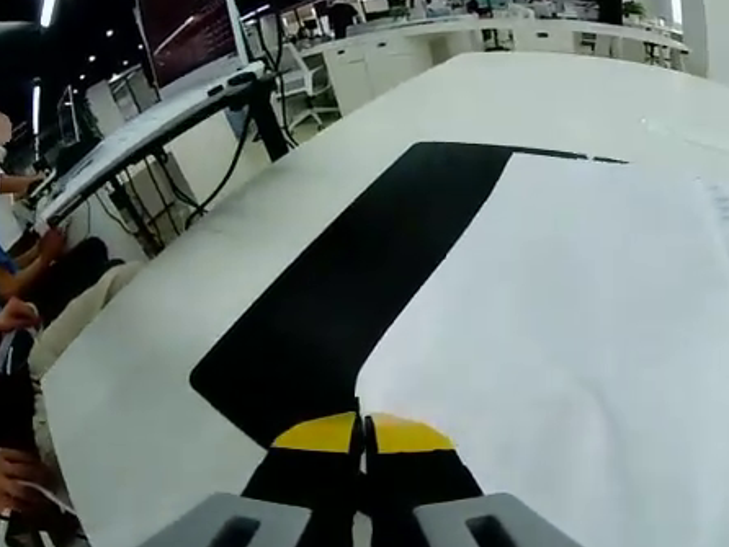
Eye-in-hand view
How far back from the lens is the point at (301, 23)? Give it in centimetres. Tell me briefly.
From the viewpoint of this photo, the point at (301, 23) is 428 cm away.
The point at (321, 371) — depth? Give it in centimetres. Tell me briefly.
The point at (321, 371) appears at a camera distance of 17 cm.
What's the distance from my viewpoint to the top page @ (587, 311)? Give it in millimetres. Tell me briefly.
Relative to the camera, the top page @ (587, 311) sits at a depth of 145 mm.
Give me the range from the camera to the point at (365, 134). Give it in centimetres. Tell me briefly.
The point at (365, 134) sits 42 cm from the camera.
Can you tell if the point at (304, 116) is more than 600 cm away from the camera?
No.
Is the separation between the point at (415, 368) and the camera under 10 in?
Yes.
